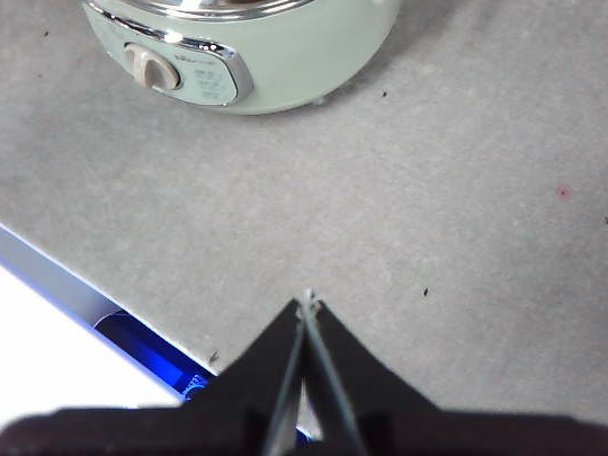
pot in view = yes
pixel (x=50, y=352) z distance from camera (mm) = 382
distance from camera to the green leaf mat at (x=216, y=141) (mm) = green leaf mat not found
